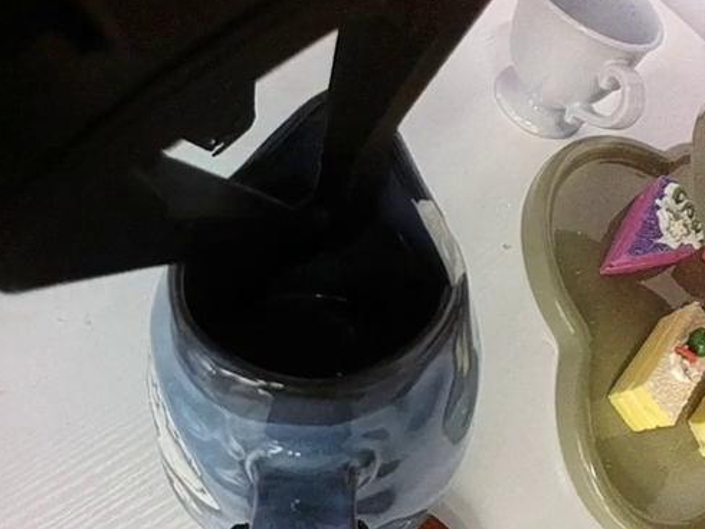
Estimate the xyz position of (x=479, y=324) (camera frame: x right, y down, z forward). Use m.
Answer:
(0.065, 0.030, 0.244)

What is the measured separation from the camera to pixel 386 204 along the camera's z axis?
0.339 feet

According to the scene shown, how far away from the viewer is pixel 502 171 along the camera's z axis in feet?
0.926

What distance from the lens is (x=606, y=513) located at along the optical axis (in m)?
0.200

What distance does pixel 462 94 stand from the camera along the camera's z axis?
0.304 metres

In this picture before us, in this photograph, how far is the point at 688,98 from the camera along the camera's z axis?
1.110 feet

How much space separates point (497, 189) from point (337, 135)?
218 millimetres

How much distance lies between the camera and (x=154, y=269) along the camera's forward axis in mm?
239

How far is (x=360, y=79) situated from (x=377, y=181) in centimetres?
2.9

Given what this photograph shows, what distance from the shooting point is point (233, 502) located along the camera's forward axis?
79 millimetres

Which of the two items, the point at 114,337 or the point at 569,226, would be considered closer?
the point at 114,337

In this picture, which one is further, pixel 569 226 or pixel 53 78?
pixel 569 226

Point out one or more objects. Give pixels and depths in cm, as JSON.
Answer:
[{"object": "pink wedge", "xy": [651, 223], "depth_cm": 23.9}, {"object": "yellow slice", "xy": [668, 365], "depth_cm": 20.5}]

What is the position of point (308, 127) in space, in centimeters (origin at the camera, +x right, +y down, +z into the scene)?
(-0.9, -2.8, 9.9)

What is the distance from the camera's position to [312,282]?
0.132m

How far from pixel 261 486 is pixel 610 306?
24.2cm

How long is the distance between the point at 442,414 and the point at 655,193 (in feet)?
0.782

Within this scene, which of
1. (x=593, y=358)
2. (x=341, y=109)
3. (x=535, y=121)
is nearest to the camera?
(x=341, y=109)
